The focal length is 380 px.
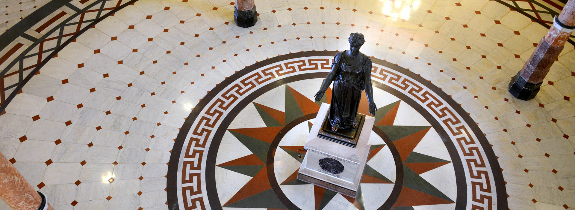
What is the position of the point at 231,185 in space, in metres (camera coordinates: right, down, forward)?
(-1.03, 1.47, 6.95)

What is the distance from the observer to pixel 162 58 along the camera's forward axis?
8977 millimetres

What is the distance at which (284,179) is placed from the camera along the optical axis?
7.04 meters

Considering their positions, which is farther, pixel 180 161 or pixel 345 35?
pixel 345 35

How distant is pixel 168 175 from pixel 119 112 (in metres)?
1.94

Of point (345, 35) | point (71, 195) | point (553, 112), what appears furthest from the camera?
point (345, 35)

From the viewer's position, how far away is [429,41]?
30.9 ft

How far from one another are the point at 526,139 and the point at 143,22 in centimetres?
916

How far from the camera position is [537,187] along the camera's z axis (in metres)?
6.82

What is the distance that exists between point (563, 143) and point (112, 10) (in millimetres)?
10832

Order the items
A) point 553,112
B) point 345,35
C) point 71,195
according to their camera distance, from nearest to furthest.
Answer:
point 71,195
point 553,112
point 345,35

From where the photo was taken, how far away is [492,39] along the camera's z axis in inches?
368

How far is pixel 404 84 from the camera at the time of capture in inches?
337

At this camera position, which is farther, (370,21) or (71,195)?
(370,21)

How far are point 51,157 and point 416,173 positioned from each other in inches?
269

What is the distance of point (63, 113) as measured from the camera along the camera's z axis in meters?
7.80

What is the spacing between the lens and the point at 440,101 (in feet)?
27.0

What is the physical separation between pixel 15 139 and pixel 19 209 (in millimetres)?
2939

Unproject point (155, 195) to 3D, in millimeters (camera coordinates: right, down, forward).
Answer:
(-2345, 1605, 6738)

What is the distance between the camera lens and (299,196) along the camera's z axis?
268 inches

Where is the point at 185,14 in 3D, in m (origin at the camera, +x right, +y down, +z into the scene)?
(-2.69, -2.39, 10.02)

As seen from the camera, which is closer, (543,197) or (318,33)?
(543,197)

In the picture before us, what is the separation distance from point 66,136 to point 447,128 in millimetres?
7604
